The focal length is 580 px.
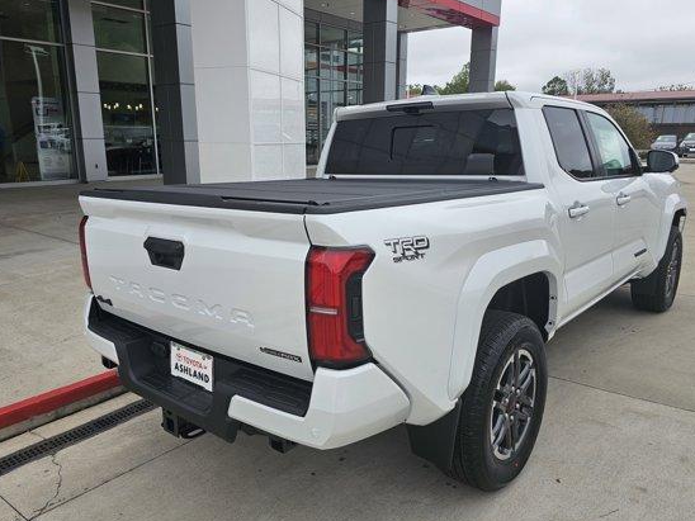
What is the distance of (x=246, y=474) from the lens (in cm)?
298

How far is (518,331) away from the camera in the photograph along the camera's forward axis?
2692 mm

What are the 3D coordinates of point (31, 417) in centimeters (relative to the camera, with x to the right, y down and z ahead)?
(-192, 95, 348)

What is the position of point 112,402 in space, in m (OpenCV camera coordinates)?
(-1.56, 0.94, 3.82)

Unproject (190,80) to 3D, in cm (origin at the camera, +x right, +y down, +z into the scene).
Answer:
(-238, -273, 877)

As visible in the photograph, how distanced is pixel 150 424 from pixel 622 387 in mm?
3096

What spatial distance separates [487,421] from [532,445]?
1.94 feet

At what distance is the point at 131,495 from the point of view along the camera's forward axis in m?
2.82

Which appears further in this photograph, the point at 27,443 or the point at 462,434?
the point at 27,443

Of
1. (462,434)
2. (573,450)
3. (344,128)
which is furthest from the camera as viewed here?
(344,128)

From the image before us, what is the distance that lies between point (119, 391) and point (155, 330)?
5.08 ft

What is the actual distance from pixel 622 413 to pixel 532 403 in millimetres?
984

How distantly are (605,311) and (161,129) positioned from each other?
7006 millimetres

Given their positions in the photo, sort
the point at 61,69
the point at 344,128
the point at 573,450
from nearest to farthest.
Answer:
the point at 573,450
the point at 344,128
the point at 61,69

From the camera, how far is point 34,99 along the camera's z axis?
14.7 metres

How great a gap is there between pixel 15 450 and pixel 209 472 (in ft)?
3.91

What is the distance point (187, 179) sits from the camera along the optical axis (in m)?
9.08

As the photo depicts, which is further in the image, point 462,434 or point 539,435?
point 539,435

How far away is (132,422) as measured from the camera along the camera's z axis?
3.54 m

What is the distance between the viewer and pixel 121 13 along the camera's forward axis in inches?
629

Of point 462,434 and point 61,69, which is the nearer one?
point 462,434

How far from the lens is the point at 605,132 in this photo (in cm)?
448

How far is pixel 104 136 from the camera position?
15.8 m
